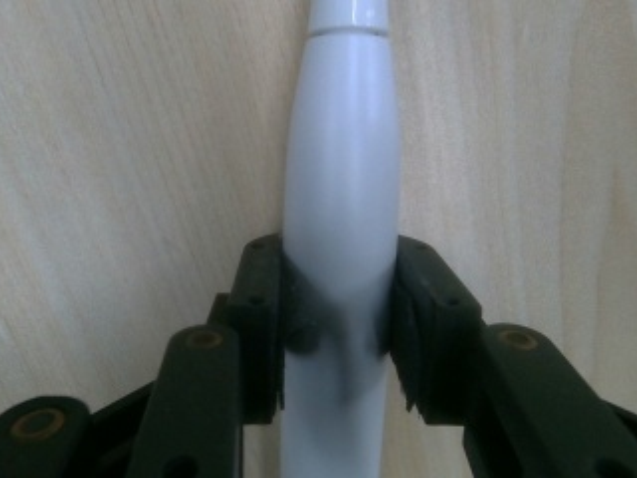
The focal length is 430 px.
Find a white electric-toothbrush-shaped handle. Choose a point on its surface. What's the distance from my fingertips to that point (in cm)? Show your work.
Where the fingertips would meet: at (327, 272), depth ≈ 11.2 cm
White electric-toothbrush-shaped handle: at (343, 162), depth ≈ 8.1 cm
Ahead = object depth - fingertip depth = 8.1 - 11.2 = -3.1 cm
Right of the fingertips ≈ 0.0 cm
Down from the fingertips ≈ -2.3 cm
Distance = √(ahead² + right² + down²) = √((-3.1)² + 0.0² + (-2.3)²) = 3.9 cm
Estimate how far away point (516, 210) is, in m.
0.112
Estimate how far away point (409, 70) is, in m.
0.099
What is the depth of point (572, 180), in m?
0.110
